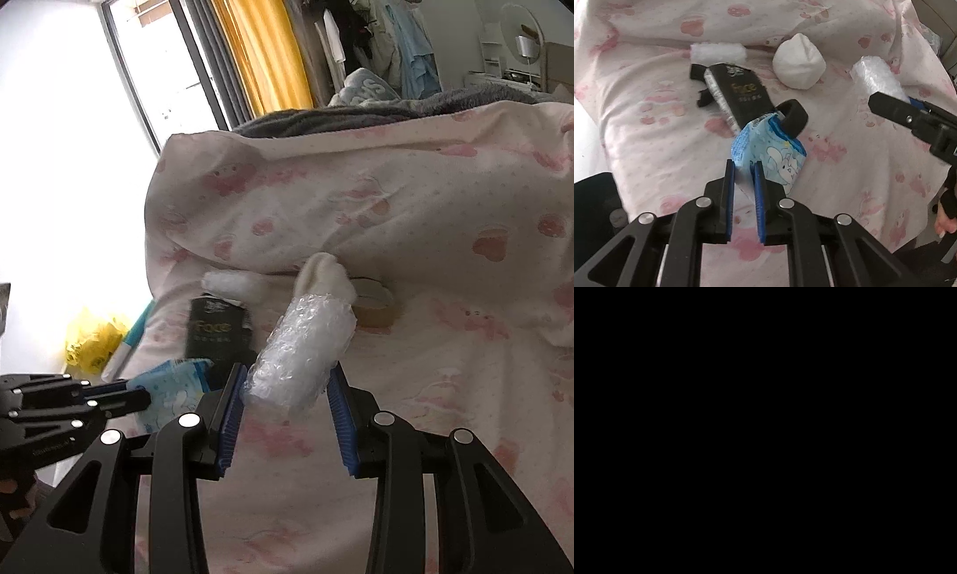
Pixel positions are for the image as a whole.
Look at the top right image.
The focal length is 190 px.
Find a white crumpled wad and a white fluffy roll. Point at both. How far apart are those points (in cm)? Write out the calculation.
White crumpled wad: at (798, 65), depth ≈ 21.1 cm
White fluffy roll: at (718, 53), depth ≈ 20.3 cm
Offset across the image ≈ 9.3 cm
Depth offset = 21.1 - 20.3 = 0.8 cm
Distance = √(offset across the image² + depth offset²) = √(9.3² + 0.8²) = 9.3 cm
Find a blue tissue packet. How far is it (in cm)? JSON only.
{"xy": [770, 150], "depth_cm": 14.4}
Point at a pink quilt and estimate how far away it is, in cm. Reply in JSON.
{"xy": [684, 6], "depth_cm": 21.1}
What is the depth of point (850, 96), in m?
0.25
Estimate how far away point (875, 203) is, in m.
0.15
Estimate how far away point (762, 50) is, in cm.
25.6
